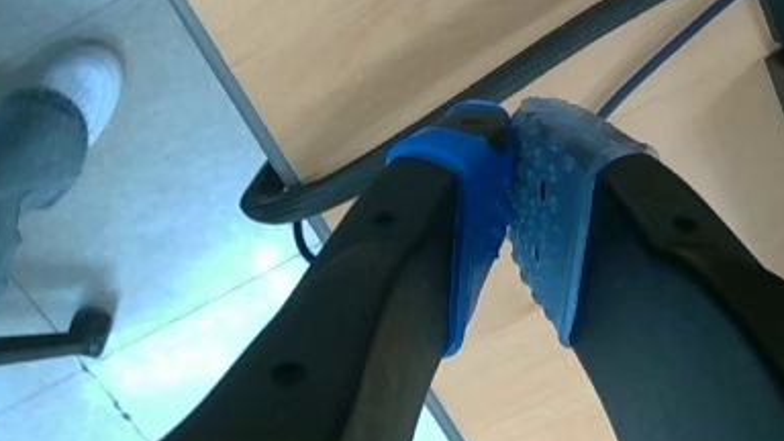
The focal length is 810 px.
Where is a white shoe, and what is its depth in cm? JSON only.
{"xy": [84, 76], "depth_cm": 103.2}
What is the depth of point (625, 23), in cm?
35.0
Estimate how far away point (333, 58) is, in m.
0.372
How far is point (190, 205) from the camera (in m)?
1.138
